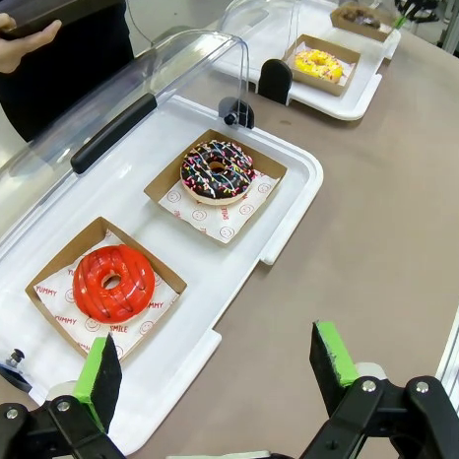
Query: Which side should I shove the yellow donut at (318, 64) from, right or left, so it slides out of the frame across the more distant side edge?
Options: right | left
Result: right
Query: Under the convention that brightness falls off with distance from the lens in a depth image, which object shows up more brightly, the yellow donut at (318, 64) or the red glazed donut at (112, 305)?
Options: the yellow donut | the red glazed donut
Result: the red glazed donut
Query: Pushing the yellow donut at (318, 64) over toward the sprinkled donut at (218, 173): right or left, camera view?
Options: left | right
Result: left
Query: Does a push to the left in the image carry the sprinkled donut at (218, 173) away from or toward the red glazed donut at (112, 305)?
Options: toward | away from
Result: toward
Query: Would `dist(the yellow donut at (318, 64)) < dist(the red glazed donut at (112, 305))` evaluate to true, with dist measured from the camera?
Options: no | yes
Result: no
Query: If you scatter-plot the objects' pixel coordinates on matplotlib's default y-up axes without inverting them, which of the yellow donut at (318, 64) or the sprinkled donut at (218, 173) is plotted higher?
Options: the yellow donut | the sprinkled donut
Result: the sprinkled donut
